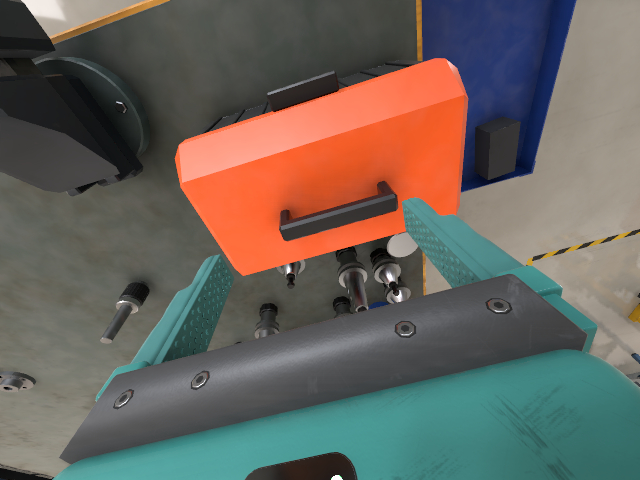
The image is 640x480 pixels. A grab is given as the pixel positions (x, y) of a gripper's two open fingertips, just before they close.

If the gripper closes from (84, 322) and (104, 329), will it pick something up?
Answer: No

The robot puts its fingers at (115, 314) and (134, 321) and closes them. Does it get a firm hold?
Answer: No

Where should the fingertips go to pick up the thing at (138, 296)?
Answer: [[96, 322], [131, 329]]

